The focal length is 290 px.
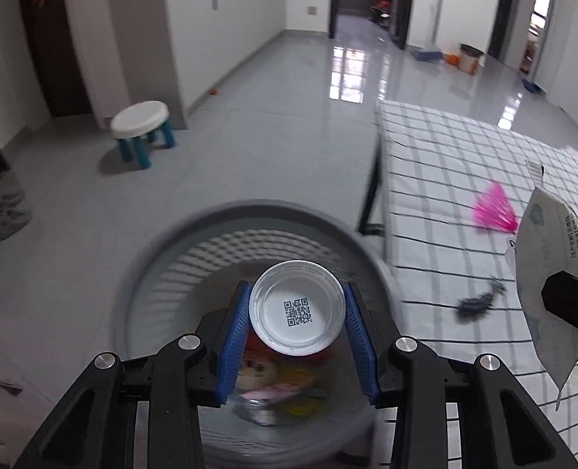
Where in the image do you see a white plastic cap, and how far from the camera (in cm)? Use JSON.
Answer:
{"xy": [295, 308], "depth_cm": 12.3}

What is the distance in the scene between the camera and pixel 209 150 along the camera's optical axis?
1.160 meters

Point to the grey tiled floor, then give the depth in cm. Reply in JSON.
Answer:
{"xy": [288, 127], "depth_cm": 127.6}

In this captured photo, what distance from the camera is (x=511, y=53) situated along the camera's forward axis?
264.5 centimetres

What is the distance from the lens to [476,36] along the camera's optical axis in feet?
6.329

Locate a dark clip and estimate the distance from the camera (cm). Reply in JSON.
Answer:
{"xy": [478, 301], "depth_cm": 24.4}

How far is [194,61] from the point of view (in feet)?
3.795

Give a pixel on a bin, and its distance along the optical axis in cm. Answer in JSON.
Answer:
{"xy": [468, 58], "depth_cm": 192.8}

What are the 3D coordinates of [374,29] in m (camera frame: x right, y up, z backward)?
(1.123, 2.699, -2.976)

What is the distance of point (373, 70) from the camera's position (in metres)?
1.862

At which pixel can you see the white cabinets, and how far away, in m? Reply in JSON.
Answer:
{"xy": [213, 29], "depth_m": 1.195}

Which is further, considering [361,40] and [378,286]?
[361,40]

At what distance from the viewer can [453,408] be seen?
186 mm

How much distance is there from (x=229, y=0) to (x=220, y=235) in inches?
64.70

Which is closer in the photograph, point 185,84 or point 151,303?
point 151,303

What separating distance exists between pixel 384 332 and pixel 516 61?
16.437ft

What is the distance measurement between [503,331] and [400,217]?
0.598 feet

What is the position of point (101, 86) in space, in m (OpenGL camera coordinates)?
(-0.995, 0.754, -1.122)

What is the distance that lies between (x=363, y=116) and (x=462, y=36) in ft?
6.623

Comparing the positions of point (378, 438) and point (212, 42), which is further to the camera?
point (212, 42)

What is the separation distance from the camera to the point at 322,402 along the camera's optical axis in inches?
15.17

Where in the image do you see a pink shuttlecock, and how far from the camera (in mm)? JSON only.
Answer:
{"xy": [494, 215], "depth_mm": 301}

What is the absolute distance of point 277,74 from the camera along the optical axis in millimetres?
1720
